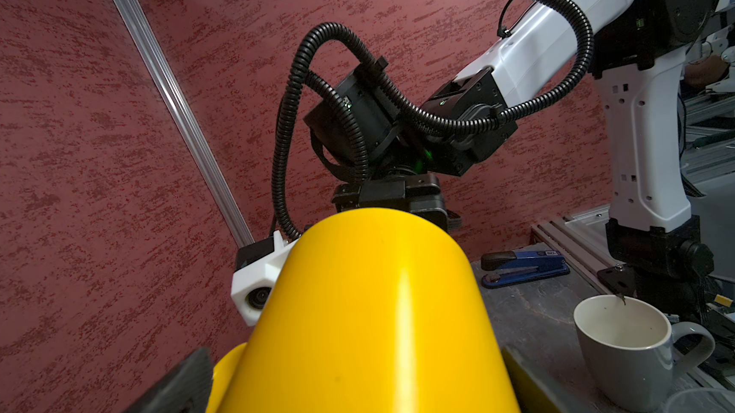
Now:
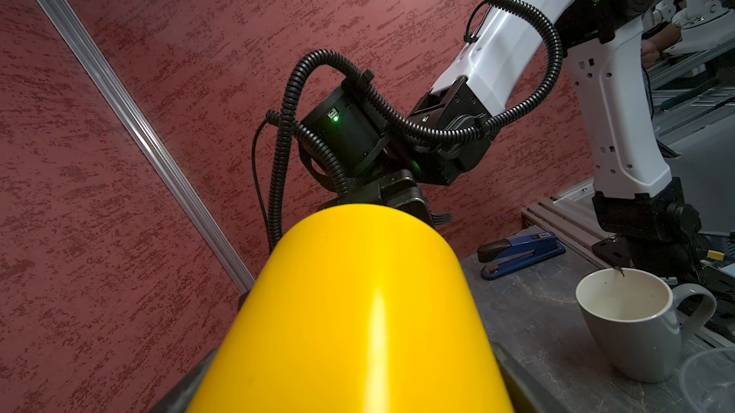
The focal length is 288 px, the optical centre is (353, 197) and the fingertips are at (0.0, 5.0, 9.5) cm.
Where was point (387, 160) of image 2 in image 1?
[398, 148]
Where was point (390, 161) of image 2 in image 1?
[401, 149]
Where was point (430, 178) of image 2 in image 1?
[441, 167]
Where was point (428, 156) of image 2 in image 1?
[440, 146]
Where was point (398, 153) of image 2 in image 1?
[410, 140]
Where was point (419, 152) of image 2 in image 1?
[431, 142]
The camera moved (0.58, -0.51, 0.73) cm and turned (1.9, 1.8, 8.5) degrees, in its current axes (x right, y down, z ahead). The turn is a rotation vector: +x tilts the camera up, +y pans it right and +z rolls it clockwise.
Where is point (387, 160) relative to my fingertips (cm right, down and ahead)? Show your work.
In image 1: (398, 148)
Lens distortion: small
Corrected for the turn = (398, 148) rotated by (-1.9, -1.8, -8.5) degrees = (382, 153)
Disparity in y = 153 - 160 = -7 px, too small to triangulate
Depth by eye ≈ 25.1 cm
Right of the camera ≈ 3.0 cm
Down from the camera ≈ -3.0 cm
Offset = (right, down, depth) - fingertips = (3.0, -3.0, 25.1) - (0.0, 5.0, 9.5) = (3.0, -8.0, 15.6) cm
If I closed now, would that point be between the fingertips? no
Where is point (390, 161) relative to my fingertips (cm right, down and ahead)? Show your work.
In image 1: (401, 149)
Lens distortion: small
Corrected for the turn = (401, 149) rotated by (-1.9, -1.8, -8.5) degrees = (385, 153)
Disparity in y = 153 - 161 = -8 px, too small to triangulate
Depth by eye ≈ 25.1 cm
Right of the camera ≈ 3.3 cm
Down from the camera ≈ -3.0 cm
Offset = (right, down, depth) - fingertips = (3.3, -3.0, 25.1) - (0.0, 5.0, 9.5) = (3.3, -8.0, 15.6) cm
If I closed now, would that point be between the fingertips? no
